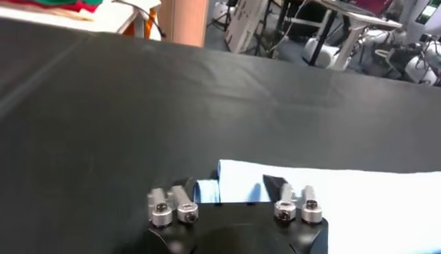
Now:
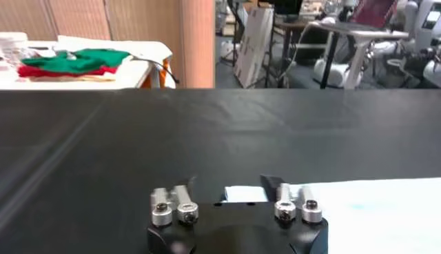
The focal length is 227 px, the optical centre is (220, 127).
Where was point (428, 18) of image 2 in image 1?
[424, 13]
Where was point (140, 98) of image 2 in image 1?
[120, 45]
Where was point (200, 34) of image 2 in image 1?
out of view
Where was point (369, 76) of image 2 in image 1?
[356, 63]
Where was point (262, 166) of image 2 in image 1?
[243, 134]
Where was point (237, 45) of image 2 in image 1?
[231, 8]
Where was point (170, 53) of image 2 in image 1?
[159, 2]
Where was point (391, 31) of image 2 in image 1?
[386, 19]
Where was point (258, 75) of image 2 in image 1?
[248, 44]
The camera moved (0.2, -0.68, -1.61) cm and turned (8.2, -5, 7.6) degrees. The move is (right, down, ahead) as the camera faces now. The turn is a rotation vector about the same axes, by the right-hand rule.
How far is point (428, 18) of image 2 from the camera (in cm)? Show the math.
Same point in image 1: (424, 13)
Lens distortion: small
With the camera's turn undone = (424, 13) rotated by (-8.2, 5, -7.6) degrees = (431, 17)
Parallax in x = 431 - 428 = 3 px, too small to triangulate
Depth by eye ≈ 153.4 cm
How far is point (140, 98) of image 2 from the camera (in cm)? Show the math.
Same point in image 1: (120, 45)
Lens distortion: small
With the camera's turn undone = (120, 45) rotated by (-8.2, 5, -7.6) degrees = (139, 94)
Parallax in y = 94 - 98 = -4 px, too small to triangulate
Depth by eye ≈ 49.3 cm
